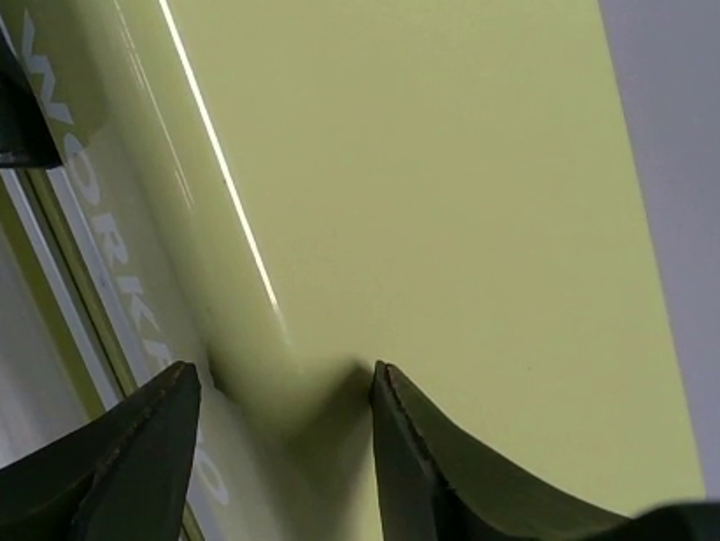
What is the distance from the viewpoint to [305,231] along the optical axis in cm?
14.2

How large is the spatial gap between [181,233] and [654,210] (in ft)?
1.197

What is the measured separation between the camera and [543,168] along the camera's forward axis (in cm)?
18.4

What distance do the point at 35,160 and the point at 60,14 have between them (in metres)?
0.050

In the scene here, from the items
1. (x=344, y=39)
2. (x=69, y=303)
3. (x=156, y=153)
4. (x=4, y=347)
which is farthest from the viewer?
(x=4, y=347)

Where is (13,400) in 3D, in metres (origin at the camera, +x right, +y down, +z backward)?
(-0.153, 0.057, -0.290)

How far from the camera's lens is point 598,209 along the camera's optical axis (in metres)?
0.197

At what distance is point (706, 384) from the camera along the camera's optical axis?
443 mm

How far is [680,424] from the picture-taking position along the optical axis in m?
0.223

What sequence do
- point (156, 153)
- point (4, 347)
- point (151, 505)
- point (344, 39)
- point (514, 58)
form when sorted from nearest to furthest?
point (151, 505)
point (156, 153)
point (344, 39)
point (514, 58)
point (4, 347)

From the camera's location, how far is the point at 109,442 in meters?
0.094

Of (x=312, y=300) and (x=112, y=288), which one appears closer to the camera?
(x=312, y=300)

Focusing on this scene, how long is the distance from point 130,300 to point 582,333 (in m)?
0.122

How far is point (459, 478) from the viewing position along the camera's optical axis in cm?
8.4

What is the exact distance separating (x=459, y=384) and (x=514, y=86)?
76 millimetres

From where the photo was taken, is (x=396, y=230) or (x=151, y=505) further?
(x=396, y=230)

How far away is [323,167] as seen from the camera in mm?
144

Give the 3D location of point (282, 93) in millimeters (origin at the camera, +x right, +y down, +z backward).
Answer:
(-16, -35, -139)

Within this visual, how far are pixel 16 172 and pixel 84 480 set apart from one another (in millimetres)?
178

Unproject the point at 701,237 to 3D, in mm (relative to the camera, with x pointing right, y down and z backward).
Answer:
(197, -19, -411)

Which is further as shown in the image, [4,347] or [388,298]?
[4,347]

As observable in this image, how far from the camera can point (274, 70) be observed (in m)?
0.138

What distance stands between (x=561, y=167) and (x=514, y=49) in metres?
0.033
